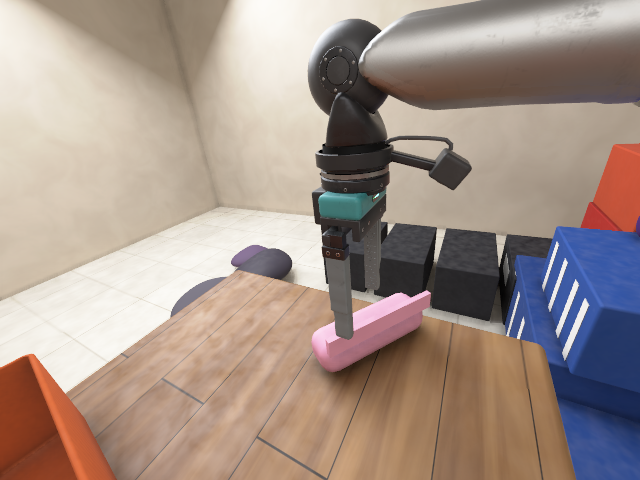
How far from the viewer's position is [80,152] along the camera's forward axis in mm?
2495

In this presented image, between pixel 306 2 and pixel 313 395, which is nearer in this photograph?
pixel 313 395

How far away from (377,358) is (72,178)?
324.4cm

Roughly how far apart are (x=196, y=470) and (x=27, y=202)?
3.085 m

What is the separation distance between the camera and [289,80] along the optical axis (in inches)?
104.62

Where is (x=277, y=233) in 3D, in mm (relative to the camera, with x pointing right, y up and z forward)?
(-457, 70, 2869)

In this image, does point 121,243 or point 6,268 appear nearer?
point 6,268

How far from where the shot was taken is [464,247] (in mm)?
1637

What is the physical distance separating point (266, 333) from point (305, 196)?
2801 millimetres

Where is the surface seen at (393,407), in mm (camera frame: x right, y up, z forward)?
(88, -200, 319)

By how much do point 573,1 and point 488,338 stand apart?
0.390m

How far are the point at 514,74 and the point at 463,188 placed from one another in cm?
247.7

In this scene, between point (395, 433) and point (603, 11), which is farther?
point (395, 433)

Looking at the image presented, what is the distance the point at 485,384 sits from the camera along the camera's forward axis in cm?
33.3

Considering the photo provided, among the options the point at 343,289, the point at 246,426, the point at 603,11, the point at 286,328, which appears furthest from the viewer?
the point at 286,328

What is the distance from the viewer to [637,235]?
3.176 ft

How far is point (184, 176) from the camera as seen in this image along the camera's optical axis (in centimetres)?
343.2

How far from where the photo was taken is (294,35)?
8.053 ft

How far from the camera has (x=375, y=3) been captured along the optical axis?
2072 millimetres

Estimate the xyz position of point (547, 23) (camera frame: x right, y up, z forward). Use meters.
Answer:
(0.123, 0.117, 0.145)

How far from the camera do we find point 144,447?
306 mm

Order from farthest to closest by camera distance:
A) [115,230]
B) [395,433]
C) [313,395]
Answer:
1. [115,230]
2. [313,395]
3. [395,433]

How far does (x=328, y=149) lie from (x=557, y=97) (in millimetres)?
153
